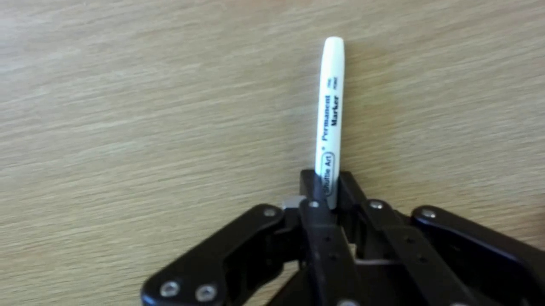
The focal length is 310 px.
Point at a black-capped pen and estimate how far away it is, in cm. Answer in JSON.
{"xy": [330, 114], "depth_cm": 14.9}
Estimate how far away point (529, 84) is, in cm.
15.7
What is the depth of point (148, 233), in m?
0.177
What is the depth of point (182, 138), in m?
0.163
